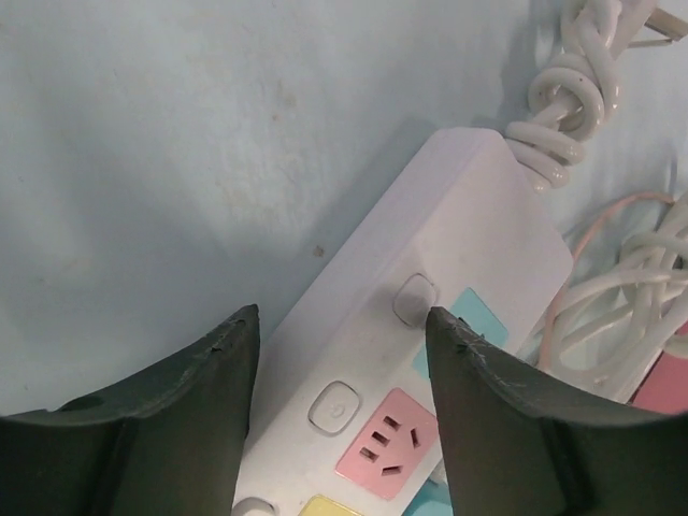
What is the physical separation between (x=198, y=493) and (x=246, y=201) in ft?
0.279

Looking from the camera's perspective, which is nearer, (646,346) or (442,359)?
(442,359)

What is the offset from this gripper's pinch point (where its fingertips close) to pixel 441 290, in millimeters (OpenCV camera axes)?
(32, -9, 1)

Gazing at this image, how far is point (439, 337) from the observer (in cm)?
11.1

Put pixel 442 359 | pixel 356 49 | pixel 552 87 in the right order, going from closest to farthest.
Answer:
pixel 442 359
pixel 356 49
pixel 552 87

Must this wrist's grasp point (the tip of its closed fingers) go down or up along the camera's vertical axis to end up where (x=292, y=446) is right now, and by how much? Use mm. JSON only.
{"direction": "down", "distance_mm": 37}

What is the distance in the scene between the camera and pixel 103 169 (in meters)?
0.120

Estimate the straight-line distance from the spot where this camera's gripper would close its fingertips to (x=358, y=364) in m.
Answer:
0.016

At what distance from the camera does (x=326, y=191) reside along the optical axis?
0.508 ft

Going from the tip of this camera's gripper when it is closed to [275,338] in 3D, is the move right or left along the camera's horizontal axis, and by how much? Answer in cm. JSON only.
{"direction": "left", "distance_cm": 2.2}

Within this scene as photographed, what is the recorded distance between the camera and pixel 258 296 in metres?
0.151

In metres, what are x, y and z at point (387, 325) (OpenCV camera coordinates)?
(0.013, 0.021, 0.143)

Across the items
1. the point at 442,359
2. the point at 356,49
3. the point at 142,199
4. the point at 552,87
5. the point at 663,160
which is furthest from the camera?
the point at 663,160

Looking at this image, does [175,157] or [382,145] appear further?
[382,145]

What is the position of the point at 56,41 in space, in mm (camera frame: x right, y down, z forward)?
(-68, -51, 109)

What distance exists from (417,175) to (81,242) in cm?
10.2

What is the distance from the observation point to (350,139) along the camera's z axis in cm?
15.5

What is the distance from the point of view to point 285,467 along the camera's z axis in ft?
0.452

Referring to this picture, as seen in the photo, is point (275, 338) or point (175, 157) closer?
point (175, 157)

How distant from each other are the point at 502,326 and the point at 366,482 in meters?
0.073

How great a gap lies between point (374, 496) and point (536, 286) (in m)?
0.096

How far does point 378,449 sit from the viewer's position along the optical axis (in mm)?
153

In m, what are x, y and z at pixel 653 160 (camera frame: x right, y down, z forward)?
(0.172, -0.054, 0.254)

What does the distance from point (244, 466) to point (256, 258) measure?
0.206ft

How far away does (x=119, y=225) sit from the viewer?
0.411 ft

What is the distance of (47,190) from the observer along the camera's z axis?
11.5 cm

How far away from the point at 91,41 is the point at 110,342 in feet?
0.260
